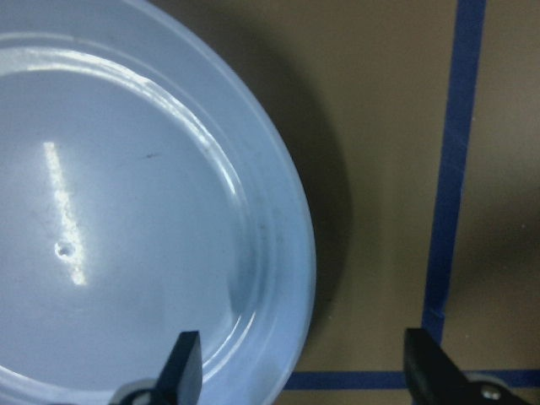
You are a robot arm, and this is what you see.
**Looking at this photo, what's the depth of the spot at <2, 147>?**
14.8 centimetres

**What depth does the camera see the spot at <332, 148> at?**
14.8 centimetres

**What's the camera's distance to the spot at <70, 134>?**
14.6 centimetres

**What is the depth value of the spot at <459, 321>?**
16.8 centimetres

**Depth reading at the spot at <381, 242>?**
15.8 centimetres

